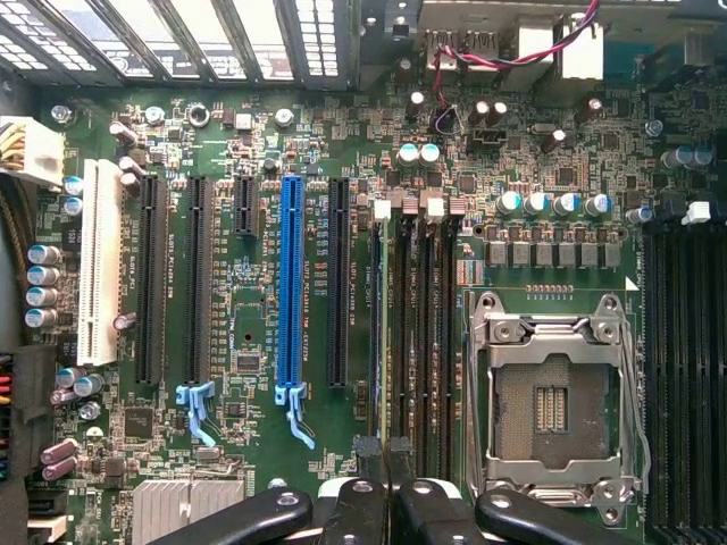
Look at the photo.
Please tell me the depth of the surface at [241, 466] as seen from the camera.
Estimated at 19.6 cm.
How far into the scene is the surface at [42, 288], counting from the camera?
Roughly 19.1 cm from the viewpoint.
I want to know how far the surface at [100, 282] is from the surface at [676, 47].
I'd say 26.4 cm.
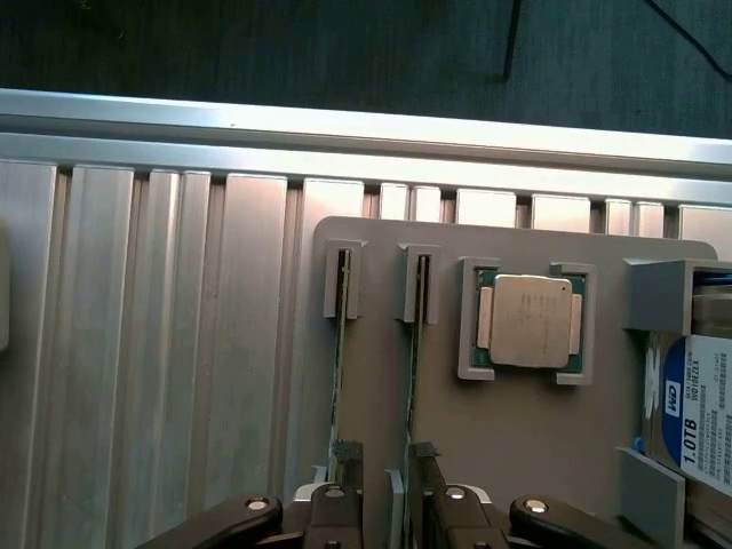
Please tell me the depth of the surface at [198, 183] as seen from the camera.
Estimated at 23.4 cm.
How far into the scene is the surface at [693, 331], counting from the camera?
Roughly 19.1 cm from the viewpoint.
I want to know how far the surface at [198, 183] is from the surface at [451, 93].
I'd say 99.7 cm.
